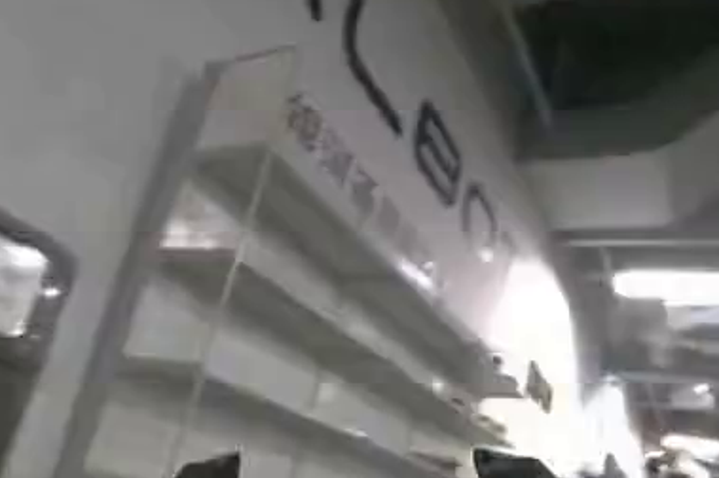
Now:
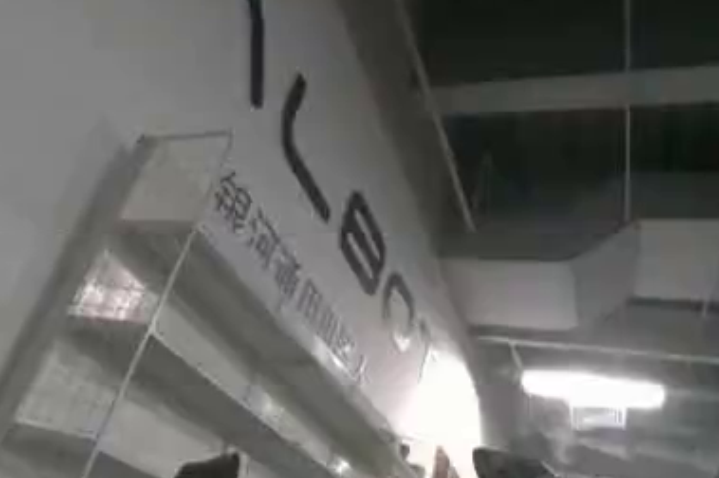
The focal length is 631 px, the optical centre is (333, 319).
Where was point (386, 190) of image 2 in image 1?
[457, 96]
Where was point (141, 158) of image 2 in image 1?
[210, 85]
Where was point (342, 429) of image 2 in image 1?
[432, 344]
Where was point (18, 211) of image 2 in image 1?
[101, 153]
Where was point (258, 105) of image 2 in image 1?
[319, 17]
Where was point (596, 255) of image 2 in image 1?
[693, 140]
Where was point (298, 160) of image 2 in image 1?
[365, 73]
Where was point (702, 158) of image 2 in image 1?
out of view
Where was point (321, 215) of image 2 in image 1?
[393, 128]
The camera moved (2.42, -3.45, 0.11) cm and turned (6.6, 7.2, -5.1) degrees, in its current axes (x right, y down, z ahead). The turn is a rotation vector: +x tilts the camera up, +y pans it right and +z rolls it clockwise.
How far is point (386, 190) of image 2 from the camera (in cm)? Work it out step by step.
In image 1: (457, 96)
Lens distortion: small
With the camera's turn undone = (457, 96) rotated by (-6.6, -7.2, 5.1) degrees = (389, 186)
Shift in y = 186 - 190 = -4 px, too small to triangulate
Estimated depth ~ 376.0 cm
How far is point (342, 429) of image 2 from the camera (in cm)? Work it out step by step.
In image 1: (432, 344)
Lens distortion: small
With the camera's turn undone = (432, 344) rotated by (-6.6, -7.2, 5.1) degrees = (347, 422)
Shift in y = 422 - 429 = -7 px, too small to triangulate
Estimated depth ~ 323.4 cm
